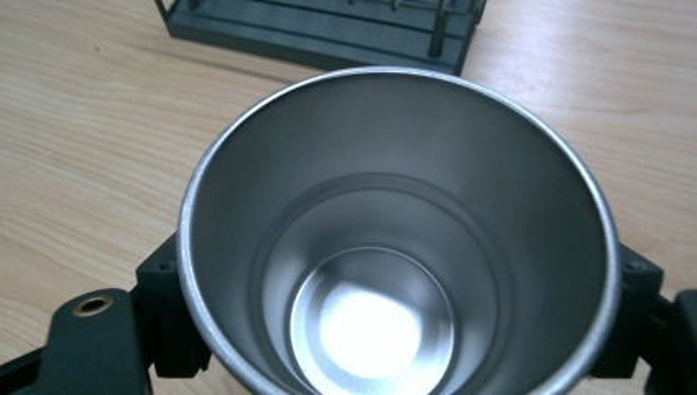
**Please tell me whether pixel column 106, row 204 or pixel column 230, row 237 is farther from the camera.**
Pixel column 106, row 204

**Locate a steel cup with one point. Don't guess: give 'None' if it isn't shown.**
column 395, row 239

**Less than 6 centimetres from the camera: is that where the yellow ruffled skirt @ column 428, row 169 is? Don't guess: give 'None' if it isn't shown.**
None

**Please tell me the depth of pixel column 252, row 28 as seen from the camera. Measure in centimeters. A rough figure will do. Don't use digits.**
Twenty-six centimetres

